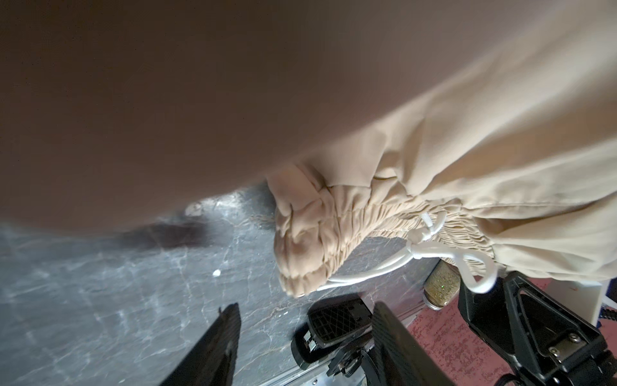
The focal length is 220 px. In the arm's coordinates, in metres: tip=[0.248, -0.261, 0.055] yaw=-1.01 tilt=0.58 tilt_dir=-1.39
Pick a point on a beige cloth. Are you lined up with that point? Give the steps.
Beige cloth: pixel (487, 118)
Going straight down, the gripper lands at: (290, 291)
Gap right in the image: about 0.102 m
Gap up in the image: about 0.060 m
Image right, in the arm's axes = (cos(yaw), sin(yaw)) = (cos(-1.01), sin(-1.01)) = (0.532, -0.847)
Image up, in the arm's axes = (-sin(yaw), cos(yaw)) = (0.847, 0.532)
Move = gap right * image right + gap up * image up = 0.102 * (0.532, -0.847) + 0.060 * (0.847, 0.532) = (0.105, -0.054) m
Goal = tip + move = (0.248, -0.261) + (0.105, -0.054) = (0.353, -0.315) m
Distance to move = sqrt(0.105^2 + (-0.054)^2) = 0.118 m
Lined up (within 0.02 m)? 0.118 >= 0.02, so no
